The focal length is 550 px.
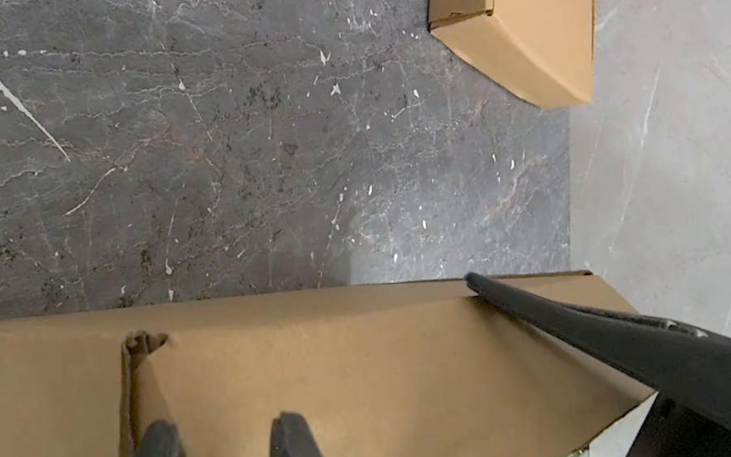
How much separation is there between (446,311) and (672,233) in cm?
72.0

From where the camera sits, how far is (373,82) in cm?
43.5

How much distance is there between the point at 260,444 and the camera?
108 millimetres

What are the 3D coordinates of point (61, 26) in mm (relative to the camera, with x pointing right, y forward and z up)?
(-140, 223, 86)

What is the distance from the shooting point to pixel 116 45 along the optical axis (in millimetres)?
248

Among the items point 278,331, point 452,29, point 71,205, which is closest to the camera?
point 278,331

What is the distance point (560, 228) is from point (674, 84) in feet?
0.739

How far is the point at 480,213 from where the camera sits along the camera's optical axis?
0.595 metres

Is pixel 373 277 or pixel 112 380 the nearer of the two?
pixel 112 380

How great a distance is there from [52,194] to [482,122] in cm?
45.3

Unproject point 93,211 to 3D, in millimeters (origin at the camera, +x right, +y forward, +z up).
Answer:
(-131, 247, 6)

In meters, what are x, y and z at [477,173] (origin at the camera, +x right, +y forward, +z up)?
(0.104, 0.588, 0.055)

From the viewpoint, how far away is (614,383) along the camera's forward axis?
235 mm

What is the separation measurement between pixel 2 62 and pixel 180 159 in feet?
0.345

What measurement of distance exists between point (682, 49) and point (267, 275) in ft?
2.222

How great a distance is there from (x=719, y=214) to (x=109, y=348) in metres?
0.826

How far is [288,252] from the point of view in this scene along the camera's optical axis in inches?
14.41

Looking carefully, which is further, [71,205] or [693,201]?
[693,201]

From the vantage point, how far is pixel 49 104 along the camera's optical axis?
0.223 metres

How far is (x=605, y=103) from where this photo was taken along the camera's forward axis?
33.14 inches

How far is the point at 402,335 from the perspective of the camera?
163mm

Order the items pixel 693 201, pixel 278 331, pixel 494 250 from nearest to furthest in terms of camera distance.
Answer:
pixel 278 331
pixel 494 250
pixel 693 201
